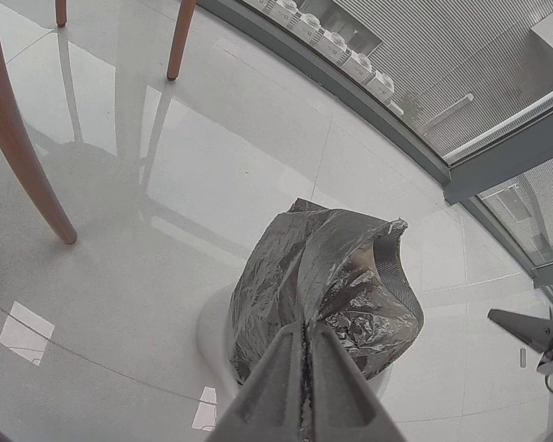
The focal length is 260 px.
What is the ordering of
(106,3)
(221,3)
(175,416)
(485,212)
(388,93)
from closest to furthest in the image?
1. (175,416)
2. (106,3)
3. (221,3)
4. (388,93)
5. (485,212)

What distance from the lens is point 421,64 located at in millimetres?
685

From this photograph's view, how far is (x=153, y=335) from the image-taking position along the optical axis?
1.236 feet

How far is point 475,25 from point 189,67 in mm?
822

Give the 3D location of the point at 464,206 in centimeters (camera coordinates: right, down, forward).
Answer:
(87.4, -5.4, 102.8)

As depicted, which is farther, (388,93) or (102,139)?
(388,93)

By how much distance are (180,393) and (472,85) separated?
116.6 centimetres

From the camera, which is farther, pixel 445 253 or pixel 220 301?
pixel 445 253

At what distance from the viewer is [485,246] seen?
1057mm

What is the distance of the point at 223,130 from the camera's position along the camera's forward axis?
52.9 cm

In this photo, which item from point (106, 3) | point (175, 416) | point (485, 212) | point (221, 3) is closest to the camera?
point (175, 416)

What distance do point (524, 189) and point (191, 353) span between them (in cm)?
147.6

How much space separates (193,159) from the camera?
48.1cm

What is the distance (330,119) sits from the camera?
72.0 cm

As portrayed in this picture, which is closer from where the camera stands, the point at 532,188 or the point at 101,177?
the point at 101,177

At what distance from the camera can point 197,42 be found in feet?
1.831

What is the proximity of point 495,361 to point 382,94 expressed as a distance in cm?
119.0

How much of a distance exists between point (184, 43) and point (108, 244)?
387 mm

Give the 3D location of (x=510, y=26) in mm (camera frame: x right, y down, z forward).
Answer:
(676, -554, 441)

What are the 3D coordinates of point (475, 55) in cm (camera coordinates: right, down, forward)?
(63.9, -52.8, 58.9)

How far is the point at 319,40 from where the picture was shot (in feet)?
2.236

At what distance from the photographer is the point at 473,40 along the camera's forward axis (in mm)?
548

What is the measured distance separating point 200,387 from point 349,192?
0.552 m
